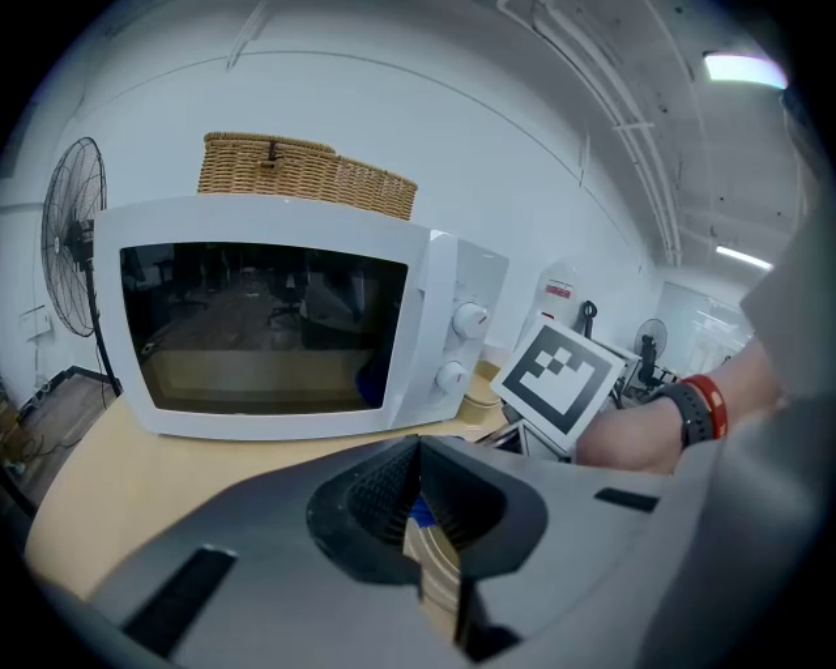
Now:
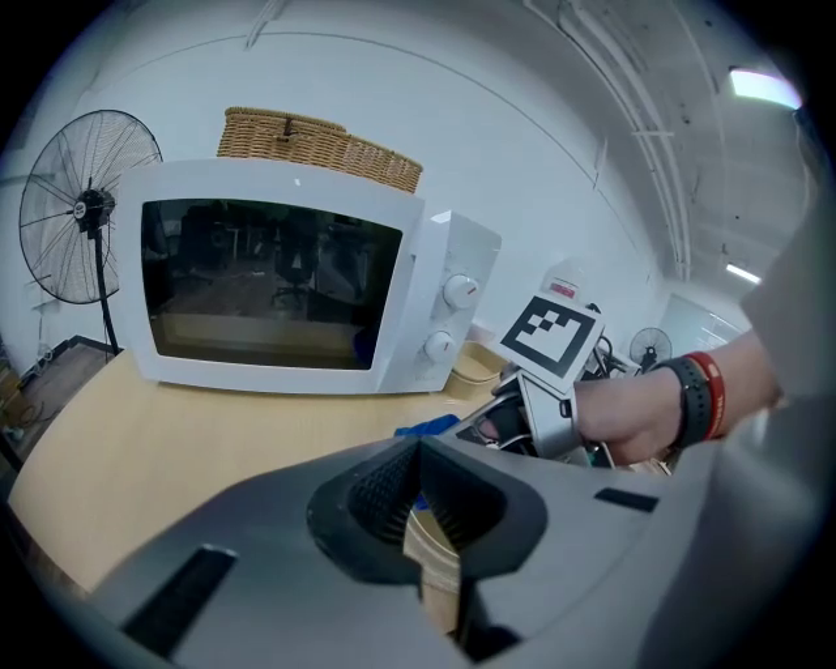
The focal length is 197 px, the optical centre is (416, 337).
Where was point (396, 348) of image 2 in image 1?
[408, 387]
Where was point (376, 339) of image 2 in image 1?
[386, 377]
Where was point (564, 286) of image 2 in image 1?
[560, 287]
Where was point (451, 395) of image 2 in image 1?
[464, 420]
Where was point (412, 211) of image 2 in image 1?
[416, 242]
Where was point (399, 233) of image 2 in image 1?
[403, 267]
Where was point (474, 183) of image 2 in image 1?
[463, 193]
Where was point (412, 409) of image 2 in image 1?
hidden
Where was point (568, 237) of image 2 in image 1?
[559, 237]
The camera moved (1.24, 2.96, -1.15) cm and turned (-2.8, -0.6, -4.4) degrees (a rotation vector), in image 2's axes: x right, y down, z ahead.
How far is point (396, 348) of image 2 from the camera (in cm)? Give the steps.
Same point in image 1: (408, 387)
Lens distortion: small
Without the rotation = (408, 387) rotated by (2.8, 0.6, 4.4) degrees = (407, 376)
Shift in y = 376 − 348 = 28 px
Pixels from centre = 376 − 337 = 39 px
Depth = (focal length × move down − pixels from centre × move ahead) ÷ shift = (197 × 2.96 − 39 × (-1.15)) ÷ 28 = (583.12 − (-44.85)) ÷ 28 = 627.97 ÷ 28 = 22.4 cm
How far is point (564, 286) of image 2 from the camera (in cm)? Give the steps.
Same point in image 1: (560, 287)
Lens distortion: too large to triangulate
Estimated depth ≈ 127.3 cm
